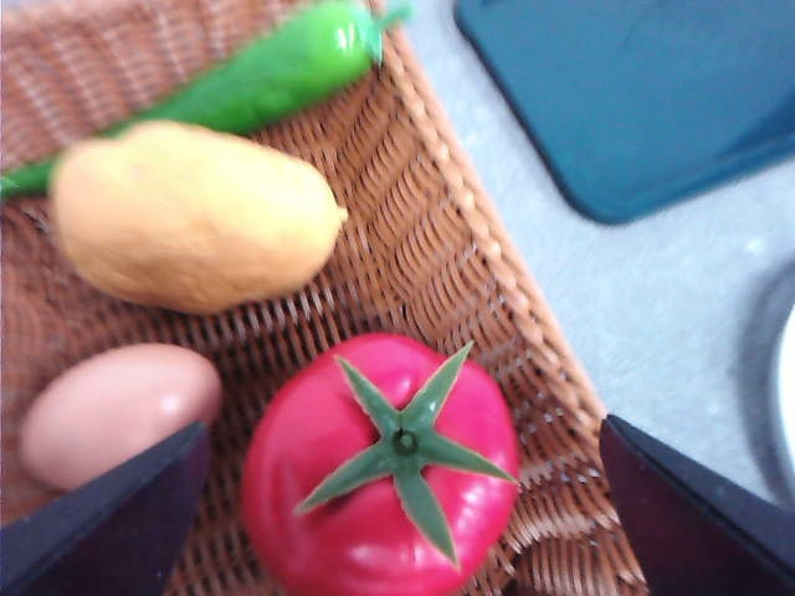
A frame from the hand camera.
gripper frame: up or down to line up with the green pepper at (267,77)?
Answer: up
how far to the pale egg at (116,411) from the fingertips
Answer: 0.106 m
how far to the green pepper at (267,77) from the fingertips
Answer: 0.162 m
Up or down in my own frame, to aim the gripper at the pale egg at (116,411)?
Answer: down
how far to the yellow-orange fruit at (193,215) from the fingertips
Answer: 0.108 m
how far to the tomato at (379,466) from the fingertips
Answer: 0.027 m
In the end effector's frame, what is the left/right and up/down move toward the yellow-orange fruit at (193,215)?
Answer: left: 0.070 m and up: 0.032 m
